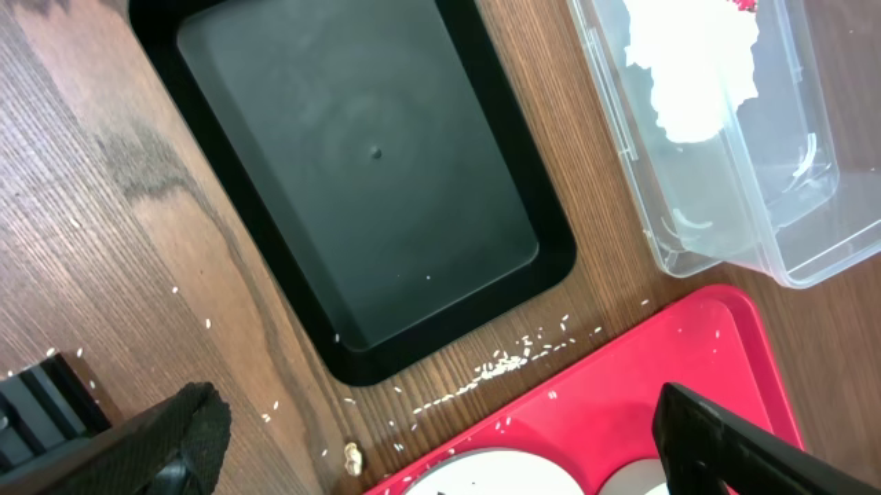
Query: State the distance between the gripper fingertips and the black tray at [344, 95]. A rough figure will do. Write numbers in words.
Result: twenty-six centimetres
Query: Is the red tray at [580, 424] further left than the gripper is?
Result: no
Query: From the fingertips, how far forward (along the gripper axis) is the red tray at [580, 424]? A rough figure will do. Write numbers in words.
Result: twenty centimetres
